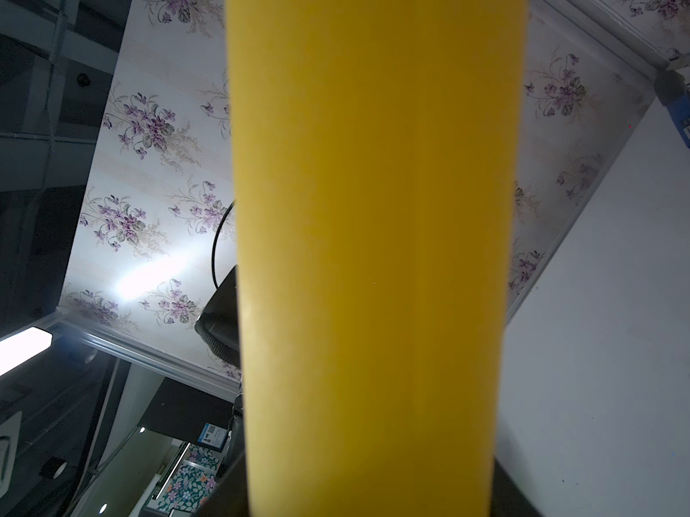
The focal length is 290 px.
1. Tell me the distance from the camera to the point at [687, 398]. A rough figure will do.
0.30m
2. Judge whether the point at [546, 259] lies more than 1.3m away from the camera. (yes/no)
no
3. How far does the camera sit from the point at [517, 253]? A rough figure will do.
0.67m
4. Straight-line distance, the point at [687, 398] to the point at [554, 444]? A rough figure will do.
0.18m
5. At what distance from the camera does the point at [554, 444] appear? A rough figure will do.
0.42m
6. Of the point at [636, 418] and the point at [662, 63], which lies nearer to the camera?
the point at [636, 418]
